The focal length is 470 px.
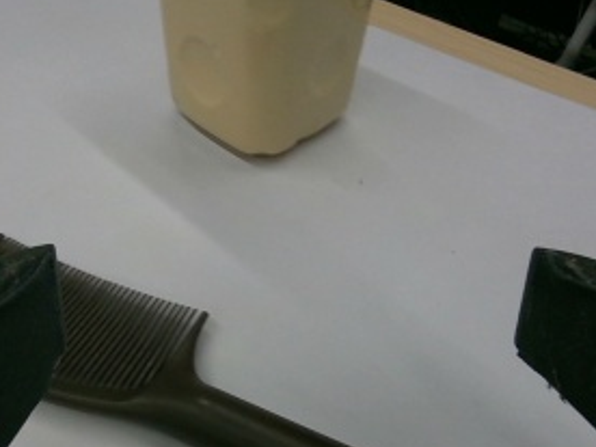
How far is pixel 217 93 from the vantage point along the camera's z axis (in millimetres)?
224

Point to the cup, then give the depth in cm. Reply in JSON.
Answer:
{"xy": [262, 50], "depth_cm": 19.5}

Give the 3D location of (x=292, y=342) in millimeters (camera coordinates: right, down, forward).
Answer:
(-2, 44, 174)

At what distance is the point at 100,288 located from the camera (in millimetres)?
178

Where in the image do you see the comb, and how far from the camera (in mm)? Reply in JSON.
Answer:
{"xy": [139, 353], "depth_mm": 154}

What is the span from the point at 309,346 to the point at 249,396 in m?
0.03

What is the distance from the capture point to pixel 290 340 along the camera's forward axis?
0.17 metres

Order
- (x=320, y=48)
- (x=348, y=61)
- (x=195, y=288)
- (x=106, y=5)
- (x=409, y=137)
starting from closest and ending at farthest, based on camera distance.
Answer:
(x=195, y=288) < (x=320, y=48) < (x=348, y=61) < (x=409, y=137) < (x=106, y=5)

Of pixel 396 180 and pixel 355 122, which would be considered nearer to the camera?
pixel 396 180

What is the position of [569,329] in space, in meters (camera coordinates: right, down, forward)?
(0.044, 0.017, 0.081)

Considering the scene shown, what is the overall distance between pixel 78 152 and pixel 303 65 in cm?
12.4

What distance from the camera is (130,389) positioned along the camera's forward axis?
144 mm

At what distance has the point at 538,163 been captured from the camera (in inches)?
10.46

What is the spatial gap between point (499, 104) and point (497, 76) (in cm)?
3.6

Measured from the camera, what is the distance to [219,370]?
6.42 inches

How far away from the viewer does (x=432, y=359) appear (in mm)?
176

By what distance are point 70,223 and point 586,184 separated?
257 millimetres

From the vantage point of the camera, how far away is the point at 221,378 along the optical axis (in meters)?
0.16

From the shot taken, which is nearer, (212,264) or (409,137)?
(212,264)
